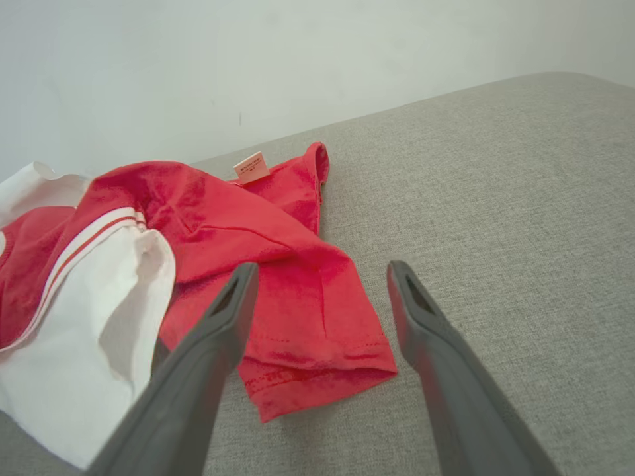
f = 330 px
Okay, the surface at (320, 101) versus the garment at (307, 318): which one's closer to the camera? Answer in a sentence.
Of the garment at (307, 318) and the surface at (320, 101), the one nearer the lens is the garment at (307, 318).
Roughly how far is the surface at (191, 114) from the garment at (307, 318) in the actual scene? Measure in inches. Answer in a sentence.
Going straight from the surface at (191, 114) to the garment at (307, 318) covers 21.0 inches.
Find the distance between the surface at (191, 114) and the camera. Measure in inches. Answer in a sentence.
Looking through the camera, the surface at (191, 114) is about 22.9 inches away.
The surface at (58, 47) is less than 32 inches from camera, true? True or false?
true
